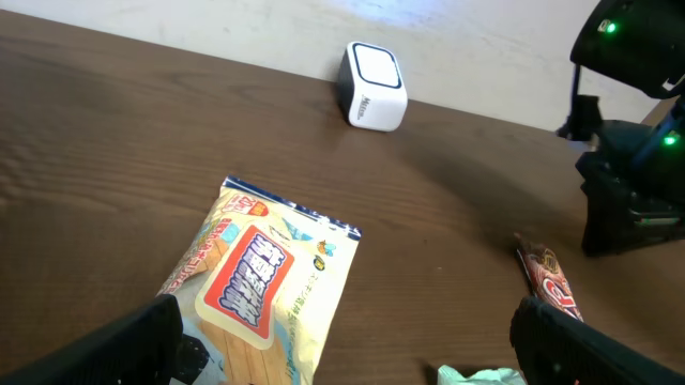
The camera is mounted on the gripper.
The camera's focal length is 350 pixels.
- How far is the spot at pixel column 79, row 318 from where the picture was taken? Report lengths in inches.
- Approximately 8.4 in
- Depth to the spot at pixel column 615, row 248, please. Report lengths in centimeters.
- Approximately 28.7 cm
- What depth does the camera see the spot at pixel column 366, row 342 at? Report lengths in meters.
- Approximately 0.264 m
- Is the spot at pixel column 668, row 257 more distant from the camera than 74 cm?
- Nope
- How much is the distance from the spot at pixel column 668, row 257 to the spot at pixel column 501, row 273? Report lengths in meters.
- Approximately 0.363 m
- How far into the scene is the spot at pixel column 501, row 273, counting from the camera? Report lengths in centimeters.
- Approximately 37.6 cm
